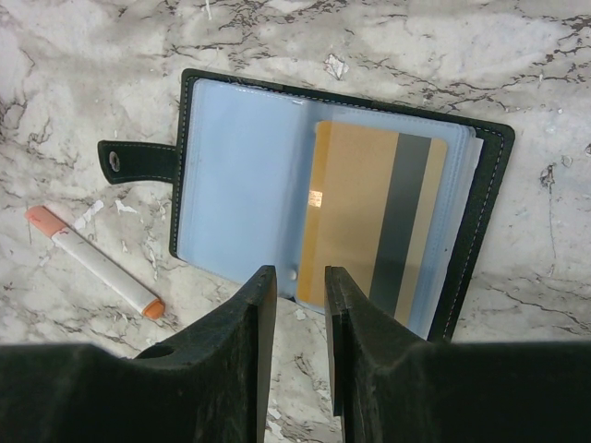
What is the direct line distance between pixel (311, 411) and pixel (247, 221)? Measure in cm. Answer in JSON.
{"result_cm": 11.2}
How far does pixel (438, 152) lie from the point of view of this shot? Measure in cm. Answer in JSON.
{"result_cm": 15.1}
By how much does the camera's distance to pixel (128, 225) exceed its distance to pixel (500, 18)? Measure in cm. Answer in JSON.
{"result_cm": 11.0}
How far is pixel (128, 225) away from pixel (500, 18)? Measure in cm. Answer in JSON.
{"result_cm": 22.5}
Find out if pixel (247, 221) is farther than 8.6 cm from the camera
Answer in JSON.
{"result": true}
